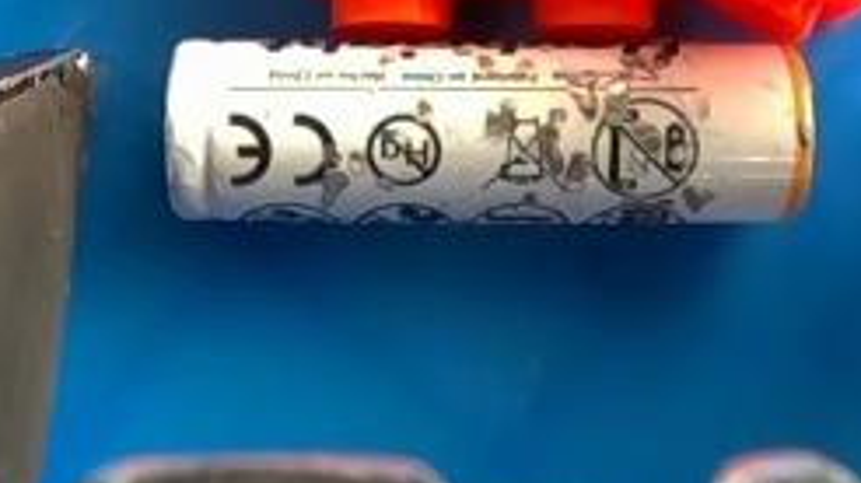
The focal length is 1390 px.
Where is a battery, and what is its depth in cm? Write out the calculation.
Location: (495, 134)
Edge pixels: (165, 131), (813, 135)
Size in pixels = sqrt((813 - 165)^2 + (135 - 131)^2) = 648 px
Actual size ≈ 4.7 cm
Distance from the camera = focal length * actual size / size in pixels = 1390 * 4.7 / 648 = 10.1 cm
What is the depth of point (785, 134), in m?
0.102
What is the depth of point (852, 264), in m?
0.113
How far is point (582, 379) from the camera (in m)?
0.111
